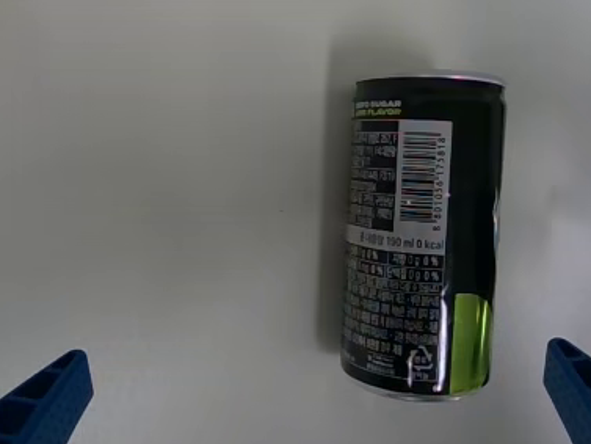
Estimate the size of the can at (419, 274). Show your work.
True size: about 10.3 cm
Opposite edges: (412, 399), (431, 73)
Apparent size = sqrt((431 - 412)^2 + (399 - 73)^2) = 327 px
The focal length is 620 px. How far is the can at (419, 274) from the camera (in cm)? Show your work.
Depth = focal length * true size / apparent size = 620 * 10.3 / 327 = 19.5 cm
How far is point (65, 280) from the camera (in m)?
0.179
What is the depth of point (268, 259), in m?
0.216
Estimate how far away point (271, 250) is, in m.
0.217
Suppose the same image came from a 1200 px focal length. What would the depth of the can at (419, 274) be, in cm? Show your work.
Depth = focal length * true size / apparent size = 1200 * 10.3 / 327 = 37.8 cm
